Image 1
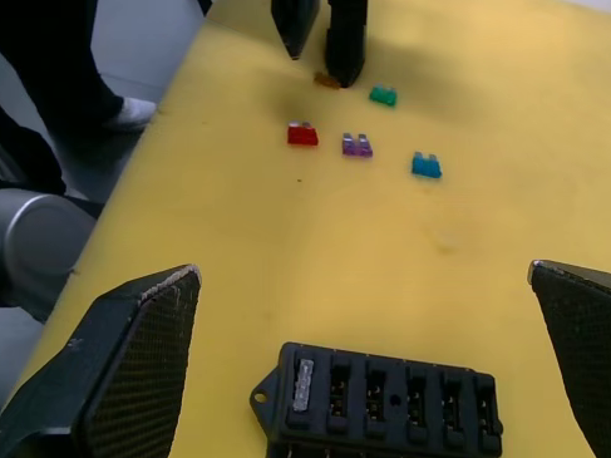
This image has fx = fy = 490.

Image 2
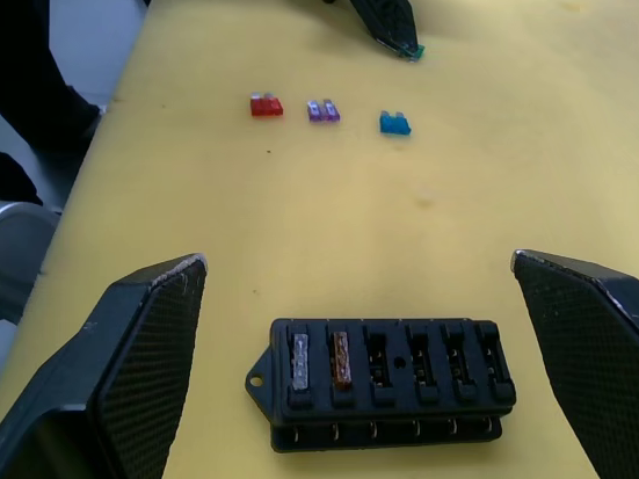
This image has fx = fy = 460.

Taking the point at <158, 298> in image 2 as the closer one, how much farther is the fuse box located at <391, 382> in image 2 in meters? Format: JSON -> {"value_m": 0.090}
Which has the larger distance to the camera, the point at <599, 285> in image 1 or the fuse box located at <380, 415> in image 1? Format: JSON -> {"value": "fuse box located at <380, 415> in image 1"}
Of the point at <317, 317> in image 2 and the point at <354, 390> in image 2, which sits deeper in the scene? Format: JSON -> {"value": "point at <317, 317> in image 2"}
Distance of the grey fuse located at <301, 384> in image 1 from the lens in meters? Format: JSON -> {"value_m": 0.186}
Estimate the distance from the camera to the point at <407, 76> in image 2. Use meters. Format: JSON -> {"value_m": 0.315}
